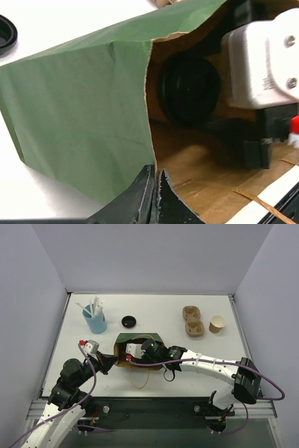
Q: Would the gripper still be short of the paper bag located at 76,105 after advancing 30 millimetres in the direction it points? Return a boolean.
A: True
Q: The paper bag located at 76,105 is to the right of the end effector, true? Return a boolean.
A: False
